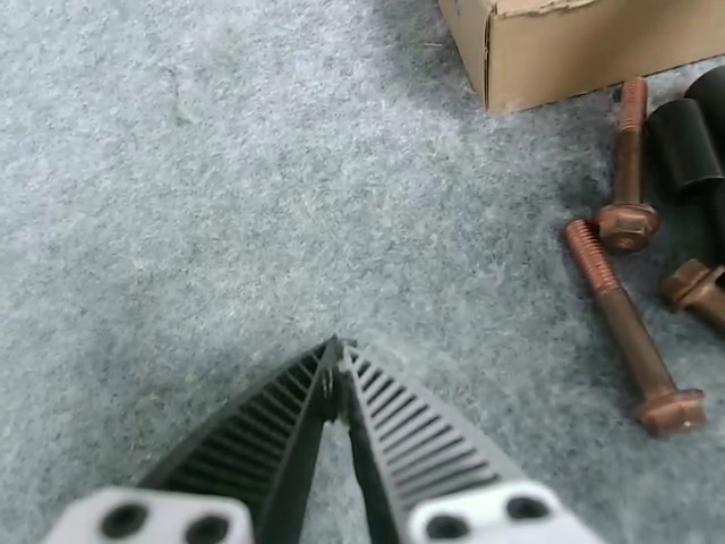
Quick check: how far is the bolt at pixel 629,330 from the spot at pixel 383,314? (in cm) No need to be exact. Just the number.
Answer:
8
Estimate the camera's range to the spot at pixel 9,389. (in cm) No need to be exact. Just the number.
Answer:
21
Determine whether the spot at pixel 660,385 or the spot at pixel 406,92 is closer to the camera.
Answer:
spot at pixel 660,385
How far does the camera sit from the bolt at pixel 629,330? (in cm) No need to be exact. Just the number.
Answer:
16
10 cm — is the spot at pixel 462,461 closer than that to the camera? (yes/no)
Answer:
Yes
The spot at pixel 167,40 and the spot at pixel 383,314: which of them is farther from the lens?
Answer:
spot at pixel 167,40
